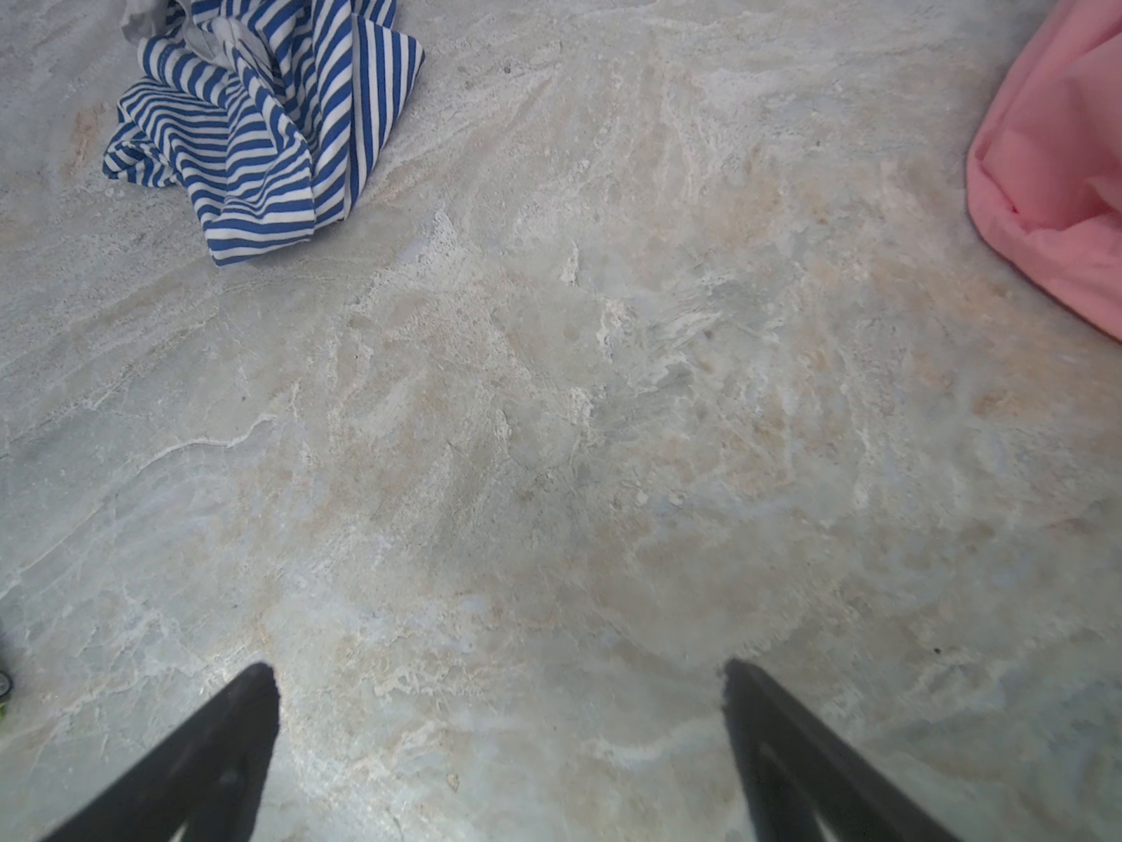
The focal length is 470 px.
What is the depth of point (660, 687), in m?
0.203
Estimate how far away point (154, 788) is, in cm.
6.4
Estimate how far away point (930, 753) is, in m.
0.192
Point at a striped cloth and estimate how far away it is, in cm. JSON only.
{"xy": [268, 130], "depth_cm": 25.7}
